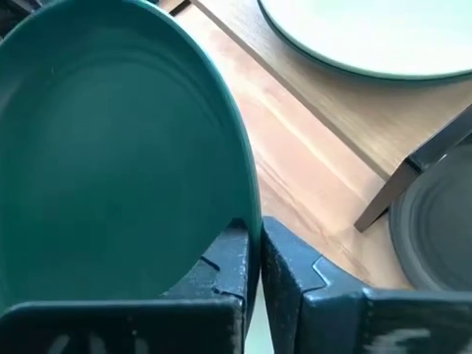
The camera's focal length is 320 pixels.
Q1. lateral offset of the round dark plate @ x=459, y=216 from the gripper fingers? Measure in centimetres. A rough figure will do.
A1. About 22 cm right, I think.

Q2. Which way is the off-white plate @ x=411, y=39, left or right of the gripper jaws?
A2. right

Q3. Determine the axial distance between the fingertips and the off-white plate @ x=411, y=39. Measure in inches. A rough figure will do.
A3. It's 5 in.

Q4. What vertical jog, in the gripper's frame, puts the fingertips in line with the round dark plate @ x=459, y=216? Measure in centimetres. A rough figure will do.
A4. Move 9 cm down.

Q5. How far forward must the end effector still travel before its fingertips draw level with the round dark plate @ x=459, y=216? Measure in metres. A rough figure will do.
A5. Close to 0.18 m.

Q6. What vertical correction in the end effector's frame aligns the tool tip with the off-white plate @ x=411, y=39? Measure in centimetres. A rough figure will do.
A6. You'd move 7 cm up.

